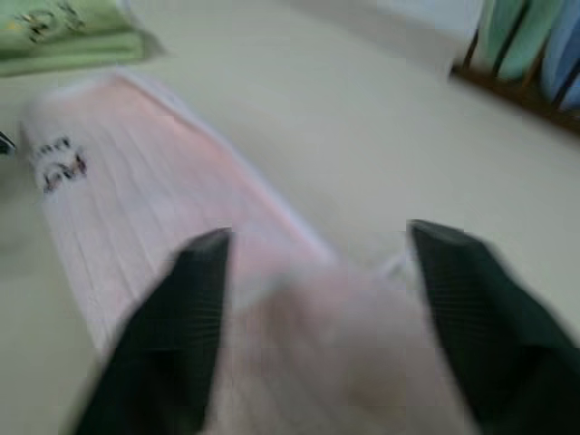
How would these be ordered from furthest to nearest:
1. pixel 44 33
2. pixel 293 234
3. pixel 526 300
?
pixel 44 33, pixel 293 234, pixel 526 300

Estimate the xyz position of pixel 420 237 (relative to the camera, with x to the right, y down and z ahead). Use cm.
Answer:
(3.8, 0.6, 10.1)

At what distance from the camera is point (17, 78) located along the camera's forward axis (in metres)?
0.326

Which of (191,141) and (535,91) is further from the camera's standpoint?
(535,91)

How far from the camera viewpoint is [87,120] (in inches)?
10.08

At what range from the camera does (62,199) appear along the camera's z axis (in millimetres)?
197

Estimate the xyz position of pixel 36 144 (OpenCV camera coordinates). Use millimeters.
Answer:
(-163, -48, 231)

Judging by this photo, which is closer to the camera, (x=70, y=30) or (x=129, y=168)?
(x=129, y=168)

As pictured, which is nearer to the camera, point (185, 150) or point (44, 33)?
point (185, 150)

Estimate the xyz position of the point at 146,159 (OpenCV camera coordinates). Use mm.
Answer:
(-88, -36, 224)

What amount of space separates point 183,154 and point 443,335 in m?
0.193

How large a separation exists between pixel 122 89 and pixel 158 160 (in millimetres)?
118

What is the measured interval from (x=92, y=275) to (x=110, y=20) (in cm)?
29.5

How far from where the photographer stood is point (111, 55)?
36.0cm

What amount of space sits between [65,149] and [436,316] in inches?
9.27

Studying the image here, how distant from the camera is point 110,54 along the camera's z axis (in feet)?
1.176

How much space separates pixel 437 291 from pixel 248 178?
5.80 inches

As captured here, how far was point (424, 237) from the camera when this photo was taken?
0.318 feet

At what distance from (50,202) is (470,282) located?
0.212 metres

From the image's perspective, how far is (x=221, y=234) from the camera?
10.1 cm

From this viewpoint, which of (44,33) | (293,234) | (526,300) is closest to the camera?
(526,300)

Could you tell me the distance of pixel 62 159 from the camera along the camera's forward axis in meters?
0.219

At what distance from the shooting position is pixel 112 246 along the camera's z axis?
0.174m
